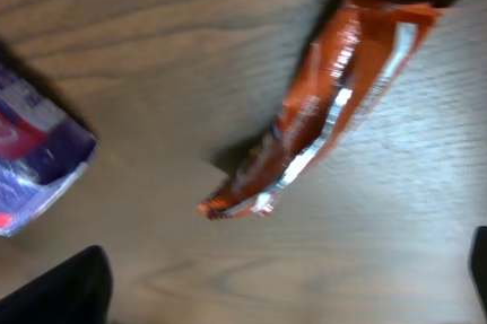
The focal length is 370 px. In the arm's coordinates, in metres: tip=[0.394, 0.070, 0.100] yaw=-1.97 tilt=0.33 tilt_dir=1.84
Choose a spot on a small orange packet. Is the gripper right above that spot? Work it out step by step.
Small orange packet: pixel (376, 29)
Going straight down, the gripper lands at: (328, 108)
Gap right in the picture ≈ 0.015 m
Gap up in the picture ≈ 0.036 m
Picture right, in the arm's axes = (cos(yaw), sin(yaw)) = (cos(-1.97), sin(-1.97)) = (-0.389, -0.921)
Picture up, in the arm's axes = (-sin(yaw), cos(yaw)) = (0.921, -0.389)
Move = gap right · picture right + gap up · picture up = 0.015 · (-0.389, -0.921) + 0.036 · (0.921, -0.389) = (0.027, -0.028) m
Target = tip + move = (0.394, 0.070) + (0.027, -0.028) = (0.421, 0.042) m
Distance to move = √(0.027² + (-0.028)²) = 0.039 m
Lined up (within 0.02 m)? 0.039 ≥ 0.02, so no
